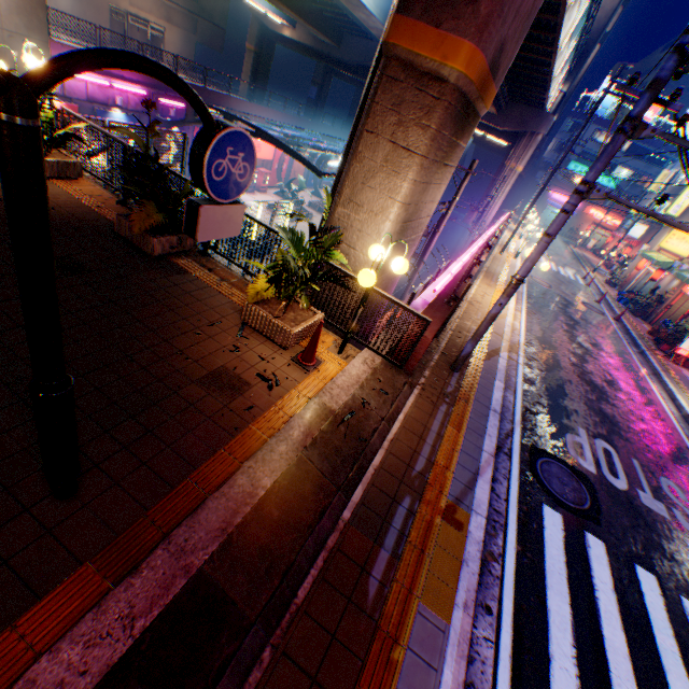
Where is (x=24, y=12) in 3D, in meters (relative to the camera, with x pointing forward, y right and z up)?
(12.77, -11.88, 12.31)

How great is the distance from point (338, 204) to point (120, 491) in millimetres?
5761

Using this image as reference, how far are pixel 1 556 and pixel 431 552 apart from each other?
4.09 m

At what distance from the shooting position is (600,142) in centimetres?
5231

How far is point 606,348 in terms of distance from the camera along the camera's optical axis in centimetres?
1467

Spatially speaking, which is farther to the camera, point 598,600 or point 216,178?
point 598,600

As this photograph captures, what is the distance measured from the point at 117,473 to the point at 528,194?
233 ft

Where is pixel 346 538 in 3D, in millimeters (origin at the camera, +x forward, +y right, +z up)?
(3928, 18, -2215)

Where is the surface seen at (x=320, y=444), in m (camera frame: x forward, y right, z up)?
(4.60, -0.32, -1.33)

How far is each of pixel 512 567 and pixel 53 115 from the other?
12324mm

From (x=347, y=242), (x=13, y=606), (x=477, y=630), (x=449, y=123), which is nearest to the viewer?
(x=13, y=606)

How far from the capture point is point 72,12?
3216 centimetres

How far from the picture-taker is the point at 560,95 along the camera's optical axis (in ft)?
92.4

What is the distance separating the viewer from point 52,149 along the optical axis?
769 cm

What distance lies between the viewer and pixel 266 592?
125 inches

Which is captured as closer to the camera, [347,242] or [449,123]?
[449,123]

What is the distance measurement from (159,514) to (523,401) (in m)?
8.01

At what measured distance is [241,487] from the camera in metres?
3.71

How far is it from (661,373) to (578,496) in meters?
11.6

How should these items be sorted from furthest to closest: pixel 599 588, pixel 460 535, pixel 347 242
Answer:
pixel 347 242, pixel 599 588, pixel 460 535

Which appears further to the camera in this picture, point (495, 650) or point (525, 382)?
point (525, 382)

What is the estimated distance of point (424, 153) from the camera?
5824 millimetres

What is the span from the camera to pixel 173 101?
22.5 m
